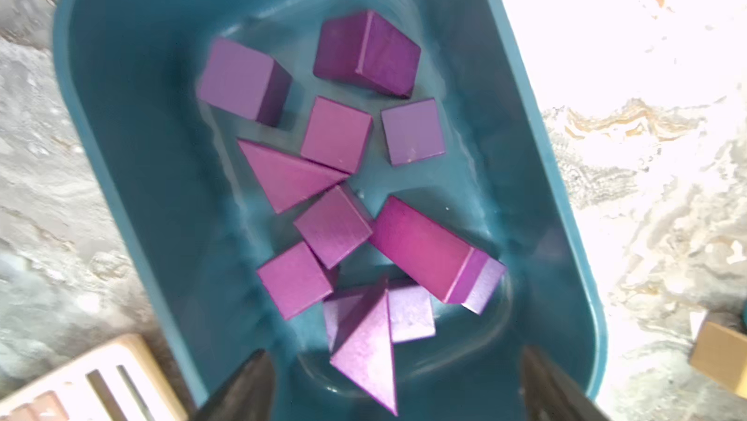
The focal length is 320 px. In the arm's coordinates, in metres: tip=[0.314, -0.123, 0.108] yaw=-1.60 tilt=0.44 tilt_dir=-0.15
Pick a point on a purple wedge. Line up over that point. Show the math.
Purple wedge: pixel (368, 357)
Where the gripper would land: (391, 295)
Gap right in the picture ≈ -0.010 m
Gap up in the picture ≈ -0.026 m
Picture right, in the arm's axes = (cos(yaw), sin(yaw)) = (cos(-1.60), sin(-1.60)) = (-0.029, -1.000)
Picture up, in the arm's axes = (-sin(yaw), cos(yaw)) = (1.000, -0.029)
Move = gap right * picture right + gap up * picture up = -0.010 * (-0.029, -1.000) + (-0.026) * (1.000, -0.029) = (-0.026, 0.011) m
Target = tip + move = (0.314, -0.123) + (-0.026, 0.011) = (0.288, -0.112) m
Distance to move = sqrt((-0.026)^2 + 0.011^2) = 0.028 m
Lined up already (within 0.02 m)? 0.028 >= 0.02, so no
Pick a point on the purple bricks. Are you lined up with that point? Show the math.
Purple bricks: pixel (338, 132)
Where the gripper would land: (391, 295)
Gap right in the picture ≈ -0.025 m
Gap up in the picture ≈ 0.070 m
Picture right, in the arm's axes = (cos(yaw), sin(yaw)) = (cos(-1.60), sin(-1.60)) = (-0.029, -1.000)
Picture up, in the arm's axes = (-sin(yaw), cos(yaw)) = (1.000, -0.029)
Move = gap right * picture right + gap up * picture up = -0.025 * (-0.029, -1.000) + 0.070 * (1.000, -0.029) = (0.071, 0.023) m
Target = tip + move = (0.314, -0.123) + (0.071, 0.023) = (0.385, -0.100) m
Distance to move = sqrt(0.071^2 + 0.023^2) = 0.075 m
Lined up (within 0.02 m)? 0.075 >= 0.02, so no
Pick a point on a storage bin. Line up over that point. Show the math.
Storage bin: pixel (116, 99)
Where the gripper would land: (391, 295)
Gap right in the picture ≈ -0.111 m
Gap up in the picture ≈ 0.081 m
Picture right, in the arm's axes = (cos(yaw), sin(yaw)) = (cos(-1.60), sin(-1.60)) = (-0.029, -1.000)
Picture up, in the arm's axes = (-sin(yaw), cos(yaw)) = (1.000, -0.029)
Move = gap right * picture right + gap up * picture up = -0.111 * (-0.029, -1.000) + 0.081 * (1.000, -0.029) = (0.084, 0.109) m
Target = tip + move = (0.314, -0.123) + (0.084, 0.109) = (0.398, -0.014) m
Distance to move = sqrt(0.084^2 + 0.109^2) = 0.138 m
Lined up already (within 0.02 m)? 0.138 >= 0.02, so no
